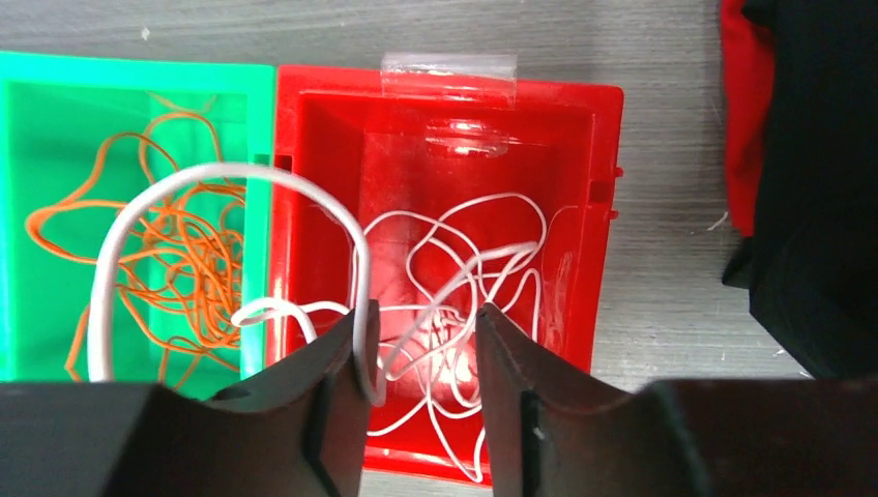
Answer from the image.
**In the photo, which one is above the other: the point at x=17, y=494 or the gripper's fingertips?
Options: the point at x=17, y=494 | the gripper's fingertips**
the gripper's fingertips

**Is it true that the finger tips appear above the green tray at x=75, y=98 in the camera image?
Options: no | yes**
no

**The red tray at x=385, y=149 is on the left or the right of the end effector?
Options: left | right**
left

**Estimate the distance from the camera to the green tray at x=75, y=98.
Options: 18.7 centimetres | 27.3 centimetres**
18.7 centimetres

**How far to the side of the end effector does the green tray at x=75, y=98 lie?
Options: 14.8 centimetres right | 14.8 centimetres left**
14.8 centimetres left

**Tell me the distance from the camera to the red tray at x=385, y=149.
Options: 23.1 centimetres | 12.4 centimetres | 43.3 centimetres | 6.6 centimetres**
23.1 centimetres

